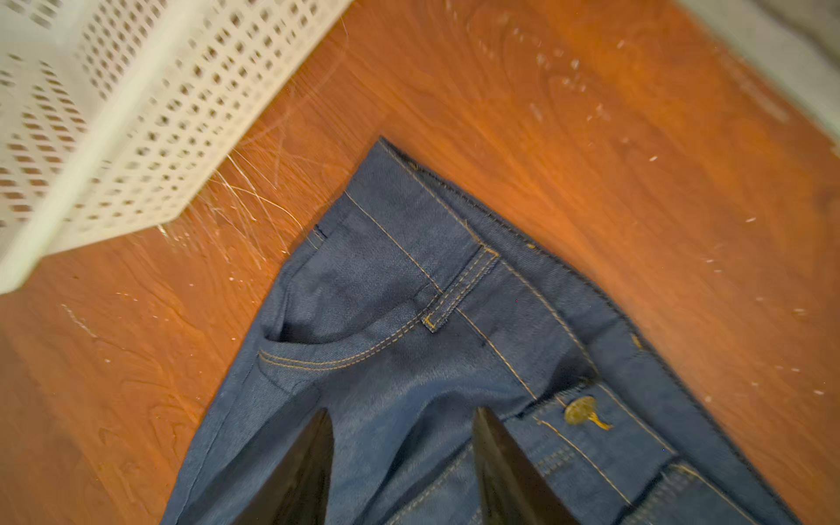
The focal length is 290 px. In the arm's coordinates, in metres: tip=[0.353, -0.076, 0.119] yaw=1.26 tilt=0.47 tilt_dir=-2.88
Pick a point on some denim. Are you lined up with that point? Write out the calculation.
Denim: at (421, 318)
Where the gripper would land: (446, 327)
Gap right in the image ≈ -0.017 m
Gap up in the image ≈ 0.005 m
Image right, in the arm's axes = (cos(yaw), sin(yaw)) = (cos(1.26), sin(1.26)) = (0.306, 0.952)
Image up, in the arm's axes = (-sin(yaw), cos(yaw)) = (-0.952, 0.306)
Move = gap right × image right + gap up × image up = -0.017 × (0.306, 0.952) + 0.005 × (-0.952, 0.306) = (-0.010, -0.015) m
Target = tip + move = (0.353, -0.076) + (-0.010, -0.015) = (0.343, -0.091) m
Distance to move = √((-0.010)² + (-0.015)²) = 0.018 m
Lined up (within 0.02 m)? 0.018 < 0.02, so yes
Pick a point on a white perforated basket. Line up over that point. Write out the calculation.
White perforated basket: at (138, 84)
Where the gripper would land: (446, 327)
Gap right in the image ≈ -0.130 m
Gap up in the image ≈ 0.122 m
Image right, in the arm's axes = (cos(yaw), sin(yaw)) = (cos(1.26), sin(1.26)) = (0.306, 0.952)
Image up, in the arm's axes = (-sin(yaw), cos(yaw)) = (-0.952, 0.306)
Move = gap right × image right + gap up × image up = -0.130 × (0.306, 0.952) + 0.122 × (-0.952, 0.306) = (-0.156, -0.086) m
Target = tip + move = (0.353, -0.076) + (-0.156, -0.086) = (0.197, -0.162) m
Distance to move = √((-0.156)² + (-0.086)²) = 0.178 m
Lined up before the move (within 0.02 m)? 0.178 ≥ 0.02, so no
